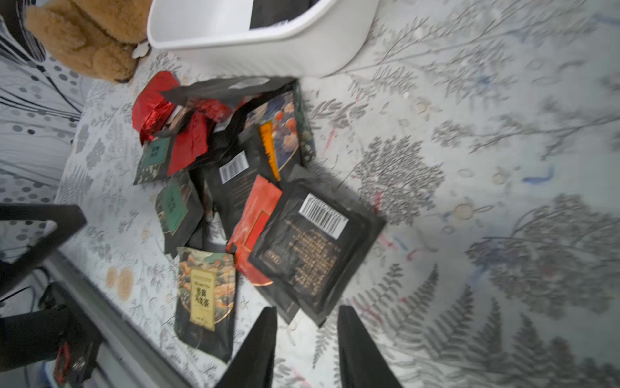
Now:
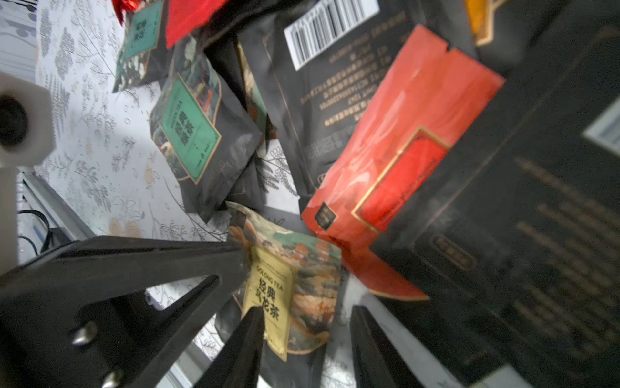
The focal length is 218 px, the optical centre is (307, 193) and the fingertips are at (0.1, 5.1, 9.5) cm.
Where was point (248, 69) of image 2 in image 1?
[205, 180]
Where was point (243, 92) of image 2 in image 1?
[202, 190]
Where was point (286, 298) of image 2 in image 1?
[211, 291]
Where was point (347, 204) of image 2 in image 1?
[241, 241]
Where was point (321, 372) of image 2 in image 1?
[233, 329]
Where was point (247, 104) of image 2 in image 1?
[203, 196]
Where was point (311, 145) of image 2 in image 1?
[230, 215]
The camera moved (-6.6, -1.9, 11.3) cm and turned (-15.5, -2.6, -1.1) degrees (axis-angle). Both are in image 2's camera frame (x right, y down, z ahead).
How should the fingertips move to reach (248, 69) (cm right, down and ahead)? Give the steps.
In image 1: (205, 180)
Lens distortion: small, but non-square pixels can throw off triangulation
Depth ≈ 11.0 cm
Right of the camera ≈ -3.0 cm
Down from the camera ≈ -5.9 cm
From the fingertips = (right, down, depth) - fingertips = (-3.0, -5.9, 11.0) - (0.1, 5.1, 9.5) = (-3.1, -11.0, 1.5) cm
Is that point where the fingertips would close? no
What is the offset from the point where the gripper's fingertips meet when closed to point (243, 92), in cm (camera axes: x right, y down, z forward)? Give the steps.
In image 1: (202, 190)
Lens distortion: small, but non-square pixels can throw off triangulation
Depth ≈ 11.3 cm
Right of the camera ≈ -3.3 cm
Down from the camera ≈ -4.9 cm
From the fingertips = (right, down, depth) - fingertips = (-3.3, -4.9, 11.3) - (0.1, 5.1, 9.5) = (-3.4, -10.0, 1.8) cm
Is that point where the fingertips would close? no
